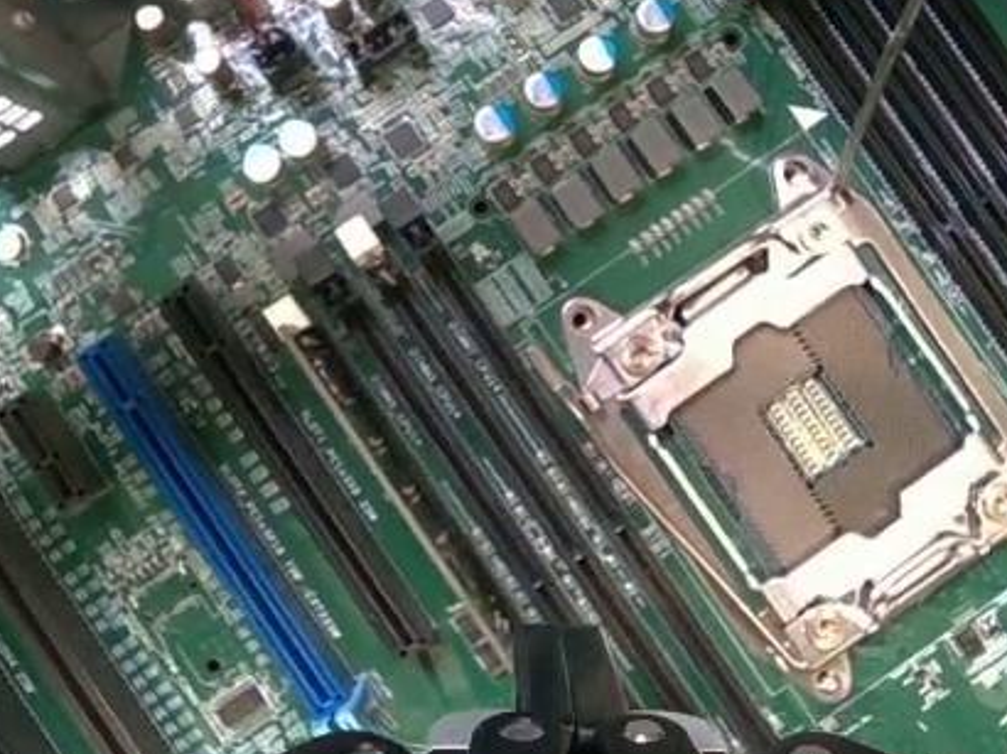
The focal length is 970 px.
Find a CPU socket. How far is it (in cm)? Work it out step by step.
Pixel: (843, 453)
Endpoints: (703, 268), (930, 591)
Size in pixels = √((930 − 703)² + (591 − 268)²) = 395 px
Physical size ≈ 8.4 cm
Distance = focal length × physical size ÷ size in pixels = 970 × 8.4 ÷ 395 = 20.6 cm
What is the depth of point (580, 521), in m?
0.209
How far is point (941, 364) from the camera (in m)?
0.211
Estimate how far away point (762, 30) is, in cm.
21.5
